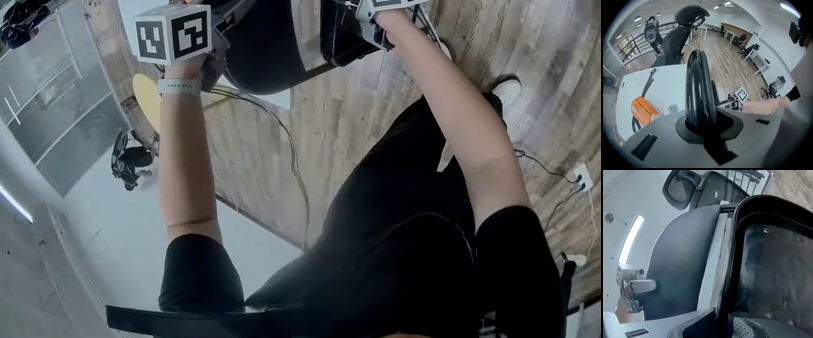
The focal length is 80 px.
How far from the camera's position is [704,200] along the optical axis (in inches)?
16.05

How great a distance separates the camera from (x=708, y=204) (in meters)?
0.42

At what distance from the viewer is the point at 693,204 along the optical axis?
0.40 m

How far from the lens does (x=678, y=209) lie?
1.360 feet
